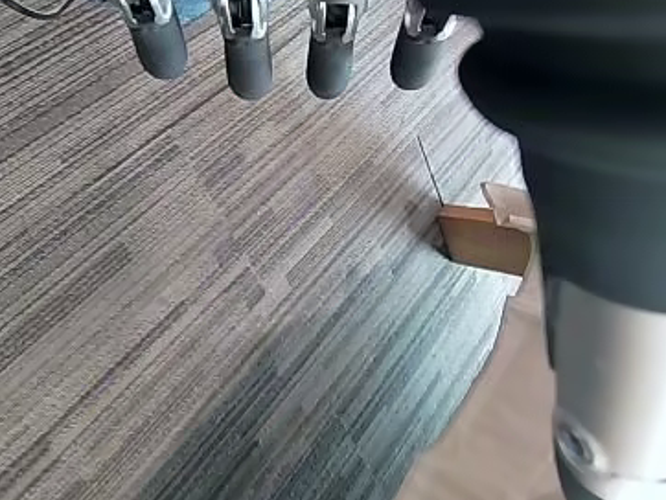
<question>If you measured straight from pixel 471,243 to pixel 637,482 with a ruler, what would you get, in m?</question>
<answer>0.983</answer>
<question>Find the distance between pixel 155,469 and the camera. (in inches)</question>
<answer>29.0</answer>
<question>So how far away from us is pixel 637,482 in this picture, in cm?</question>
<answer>8.4</answer>
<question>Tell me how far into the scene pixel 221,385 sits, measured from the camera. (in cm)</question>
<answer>78.8</answer>
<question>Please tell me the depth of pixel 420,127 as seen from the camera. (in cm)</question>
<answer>100.2</answer>
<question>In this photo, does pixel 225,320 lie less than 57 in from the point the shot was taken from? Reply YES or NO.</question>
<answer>YES.</answer>
